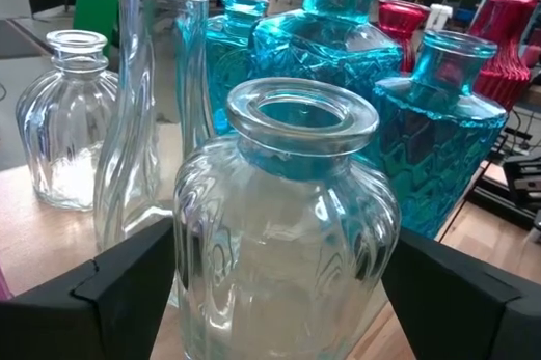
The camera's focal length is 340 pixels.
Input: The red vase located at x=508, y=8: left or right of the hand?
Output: Right, I think.
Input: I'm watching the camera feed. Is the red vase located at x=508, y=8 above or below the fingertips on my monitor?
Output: The red vase located at x=508, y=8 appears above the fingertips in the picture.
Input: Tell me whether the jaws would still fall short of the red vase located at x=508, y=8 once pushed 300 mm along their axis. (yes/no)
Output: No
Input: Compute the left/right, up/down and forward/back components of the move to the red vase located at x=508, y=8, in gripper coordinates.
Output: Move 140 mm to the right, 81 mm up and 121 mm forward.
